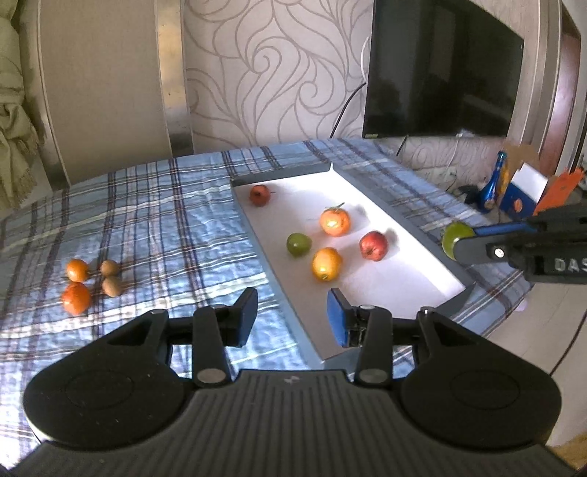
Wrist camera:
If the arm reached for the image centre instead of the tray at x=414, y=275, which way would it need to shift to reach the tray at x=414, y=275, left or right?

right

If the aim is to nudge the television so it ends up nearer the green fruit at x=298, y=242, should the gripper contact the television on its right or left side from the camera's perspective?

right

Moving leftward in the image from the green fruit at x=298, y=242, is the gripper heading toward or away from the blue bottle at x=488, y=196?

away from

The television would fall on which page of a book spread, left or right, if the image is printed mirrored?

left

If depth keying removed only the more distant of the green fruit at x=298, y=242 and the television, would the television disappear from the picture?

yes

